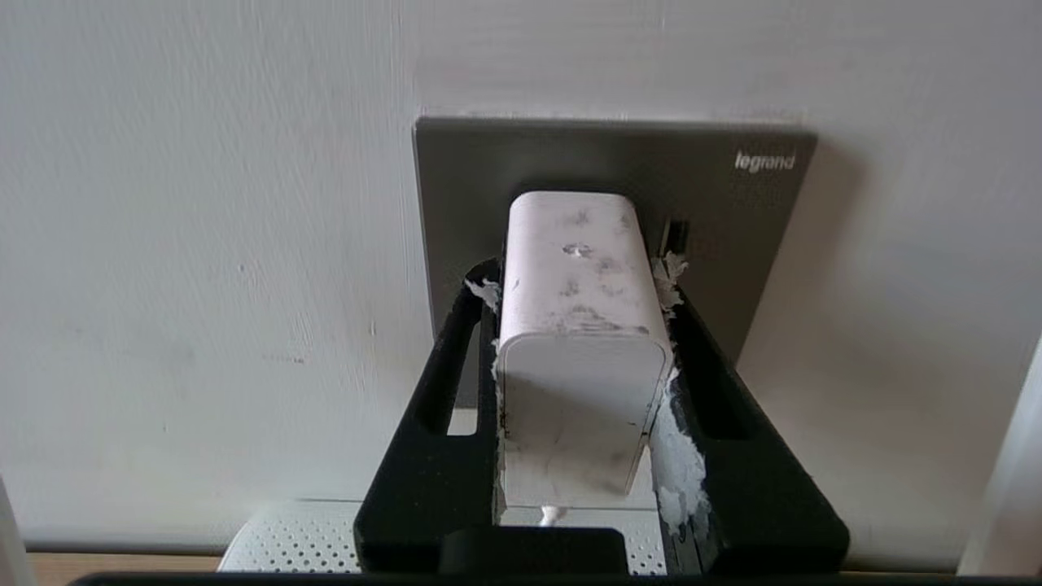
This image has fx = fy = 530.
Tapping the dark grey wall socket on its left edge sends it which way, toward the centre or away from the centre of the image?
Away from the centre
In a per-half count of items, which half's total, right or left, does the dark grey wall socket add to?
Right
